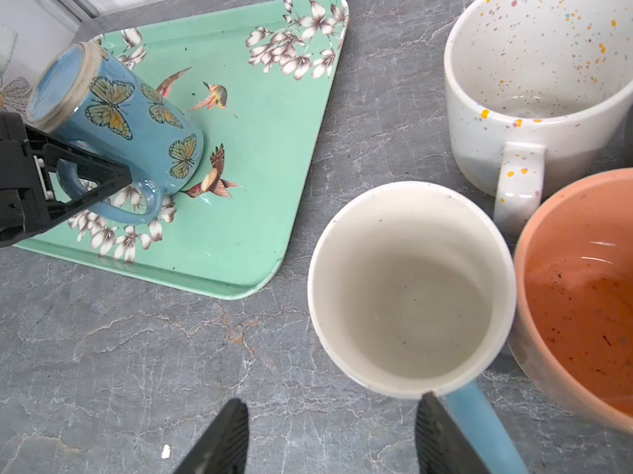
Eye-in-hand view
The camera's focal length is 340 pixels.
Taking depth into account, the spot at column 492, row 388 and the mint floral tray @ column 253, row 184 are 24 centimeters apart.
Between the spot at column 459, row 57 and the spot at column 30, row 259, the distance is 50 centimeters.
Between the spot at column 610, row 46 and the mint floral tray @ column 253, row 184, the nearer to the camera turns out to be the spot at column 610, row 46.
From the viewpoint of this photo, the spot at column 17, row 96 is 57 centimeters away.
